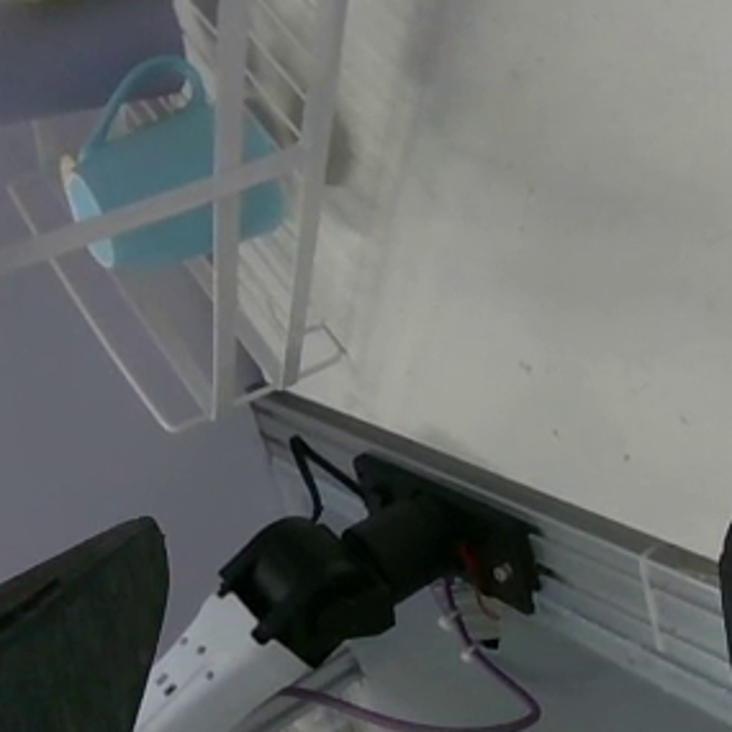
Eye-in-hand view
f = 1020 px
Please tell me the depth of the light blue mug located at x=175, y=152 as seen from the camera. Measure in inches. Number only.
22.1
